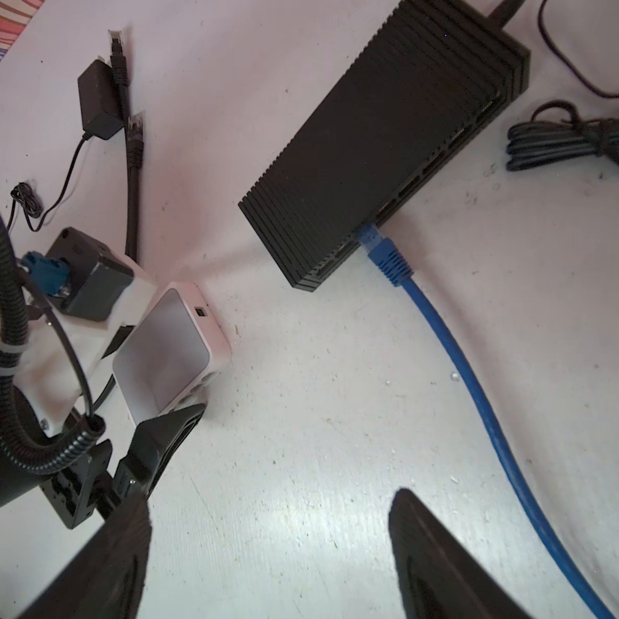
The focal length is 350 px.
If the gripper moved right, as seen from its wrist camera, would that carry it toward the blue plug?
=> yes
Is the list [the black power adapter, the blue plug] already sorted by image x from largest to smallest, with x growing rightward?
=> no
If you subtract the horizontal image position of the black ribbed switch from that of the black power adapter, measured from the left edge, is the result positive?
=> no
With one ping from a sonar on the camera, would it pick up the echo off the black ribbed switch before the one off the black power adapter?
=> yes
